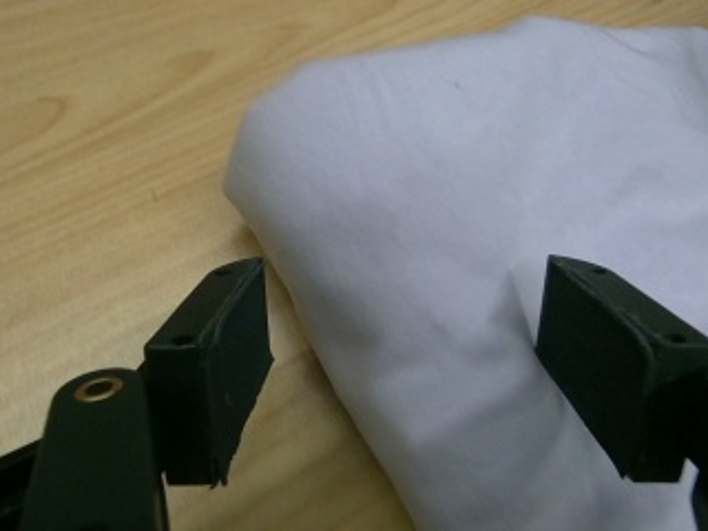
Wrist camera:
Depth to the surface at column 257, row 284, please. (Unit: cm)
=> 9.4 cm
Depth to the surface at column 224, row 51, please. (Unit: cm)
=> 17.0 cm
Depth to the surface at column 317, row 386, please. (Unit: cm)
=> 12.1 cm
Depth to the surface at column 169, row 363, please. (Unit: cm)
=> 6.6 cm
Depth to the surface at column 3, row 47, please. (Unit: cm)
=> 15.8 cm
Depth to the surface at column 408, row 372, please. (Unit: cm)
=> 10.4 cm
